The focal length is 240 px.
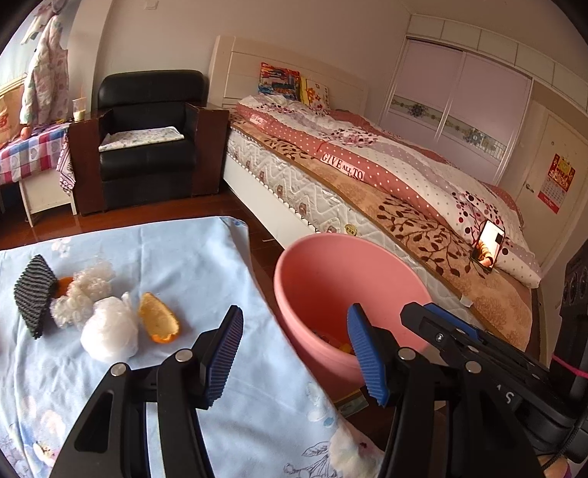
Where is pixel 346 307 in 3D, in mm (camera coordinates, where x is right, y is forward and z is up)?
(99, 426, -129)

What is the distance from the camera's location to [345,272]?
396 millimetres

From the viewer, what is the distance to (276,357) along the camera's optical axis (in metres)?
0.216

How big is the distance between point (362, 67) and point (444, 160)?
1599mm

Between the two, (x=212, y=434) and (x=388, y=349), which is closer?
(x=388, y=349)

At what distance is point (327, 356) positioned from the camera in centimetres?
20.7

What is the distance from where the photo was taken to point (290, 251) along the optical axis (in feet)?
1.030

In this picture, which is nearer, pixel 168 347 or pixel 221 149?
pixel 168 347

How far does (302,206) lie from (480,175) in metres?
2.380

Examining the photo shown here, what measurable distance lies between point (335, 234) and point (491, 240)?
494mm

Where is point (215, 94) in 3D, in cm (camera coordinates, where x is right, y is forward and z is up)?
(-60.3, 151.2, 112.1)

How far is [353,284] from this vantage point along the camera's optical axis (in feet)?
1.321

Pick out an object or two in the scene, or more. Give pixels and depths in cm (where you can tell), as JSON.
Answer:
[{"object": "light blue cloth", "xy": [163, 258], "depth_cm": 28.7}, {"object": "white plastic wad", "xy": [110, 333], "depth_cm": 14.5}, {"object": "black armchair", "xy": [148, 165], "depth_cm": 103.4}, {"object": "phone", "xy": [489, 247], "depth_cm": 48.2}, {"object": "bed", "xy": [395, 189], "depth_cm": 63.1}, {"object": "checked cloth", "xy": [25, 155]}]

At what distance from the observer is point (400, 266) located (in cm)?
35.3

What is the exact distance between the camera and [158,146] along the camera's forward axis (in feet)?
3.374

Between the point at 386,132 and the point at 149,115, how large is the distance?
6.404 ft

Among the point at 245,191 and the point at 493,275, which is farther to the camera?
the point at 245,191

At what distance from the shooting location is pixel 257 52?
145.7 cm
